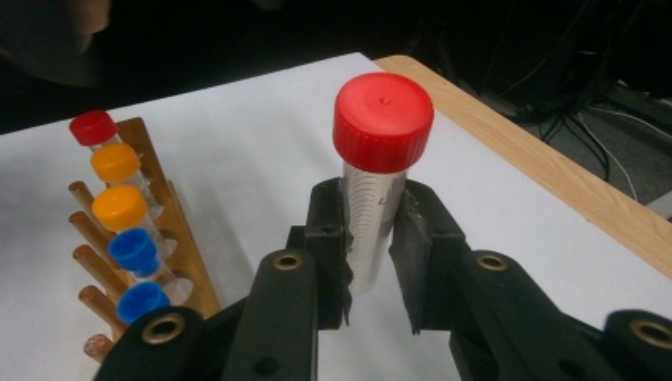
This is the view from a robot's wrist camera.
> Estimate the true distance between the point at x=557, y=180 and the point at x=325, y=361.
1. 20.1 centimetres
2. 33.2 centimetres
2
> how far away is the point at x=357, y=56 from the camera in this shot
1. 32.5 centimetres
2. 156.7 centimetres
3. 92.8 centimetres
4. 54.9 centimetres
4
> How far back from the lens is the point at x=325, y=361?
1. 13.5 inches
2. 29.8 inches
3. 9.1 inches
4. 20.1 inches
3
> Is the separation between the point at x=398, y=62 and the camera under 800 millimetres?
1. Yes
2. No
1
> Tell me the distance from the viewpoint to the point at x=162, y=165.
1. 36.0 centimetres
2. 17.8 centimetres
1
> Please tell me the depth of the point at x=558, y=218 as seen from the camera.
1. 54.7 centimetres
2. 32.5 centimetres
2
